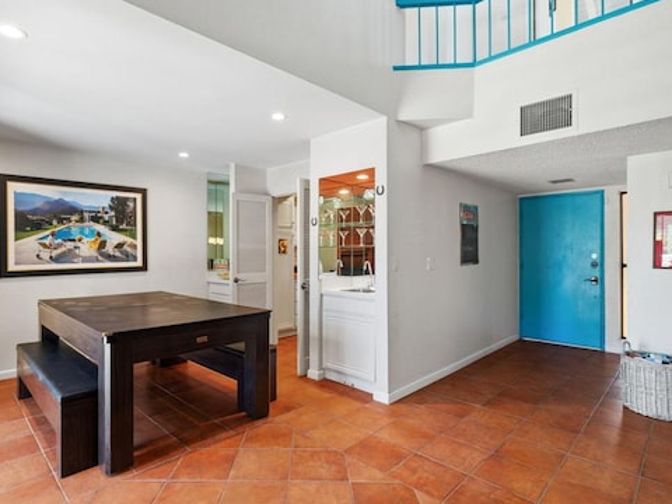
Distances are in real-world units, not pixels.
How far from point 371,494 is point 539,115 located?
2786mm

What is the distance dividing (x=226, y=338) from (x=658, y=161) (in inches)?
153

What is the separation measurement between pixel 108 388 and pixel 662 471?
3189mm

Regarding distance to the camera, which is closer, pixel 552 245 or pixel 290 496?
pixel 290 496

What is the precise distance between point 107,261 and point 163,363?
1.37 metres

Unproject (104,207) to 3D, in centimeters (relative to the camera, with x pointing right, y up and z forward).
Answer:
(-268, 51, 442)

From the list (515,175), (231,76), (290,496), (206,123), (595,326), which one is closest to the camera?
(290,496)

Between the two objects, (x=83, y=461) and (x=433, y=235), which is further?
(x=433, y=235)

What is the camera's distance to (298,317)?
4090 mm

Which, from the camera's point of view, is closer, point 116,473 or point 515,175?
point 116,473

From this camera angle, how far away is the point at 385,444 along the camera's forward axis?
8.65 feet

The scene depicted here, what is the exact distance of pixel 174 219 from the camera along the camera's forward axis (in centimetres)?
509

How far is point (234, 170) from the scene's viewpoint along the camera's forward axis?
4.94 m

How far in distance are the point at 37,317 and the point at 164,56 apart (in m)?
3.26

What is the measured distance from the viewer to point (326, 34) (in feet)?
9.03

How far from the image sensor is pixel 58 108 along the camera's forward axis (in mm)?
2937

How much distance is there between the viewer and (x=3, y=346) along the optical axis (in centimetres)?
375

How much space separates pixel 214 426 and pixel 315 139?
2683 mm

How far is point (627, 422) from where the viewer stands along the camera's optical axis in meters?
3.06

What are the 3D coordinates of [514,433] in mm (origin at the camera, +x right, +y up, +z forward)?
(1230, -1263, 2848)

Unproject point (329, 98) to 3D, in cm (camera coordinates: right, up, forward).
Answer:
(-6, 111, 290)

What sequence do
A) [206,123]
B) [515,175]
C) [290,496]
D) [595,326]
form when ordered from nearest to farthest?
[290,496] → [206,123] → [515,175] → [595,326]

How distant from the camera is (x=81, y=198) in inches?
167
